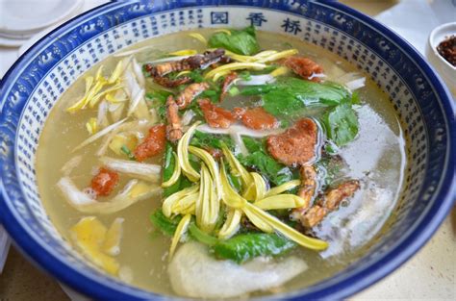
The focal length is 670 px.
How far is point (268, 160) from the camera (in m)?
0.403
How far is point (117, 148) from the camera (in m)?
0.422
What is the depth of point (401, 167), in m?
0.406
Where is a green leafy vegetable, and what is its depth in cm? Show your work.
Pixel: (296, 95)
Edge pixels: (242, 94), (348, 94)
Size in pixels = 348 - 242 = 106 px
Actual size: about 7.0 cm
Depth = focal length * actual size / size in pixels = 670 * 7.0 / 106 = 44.2 cm
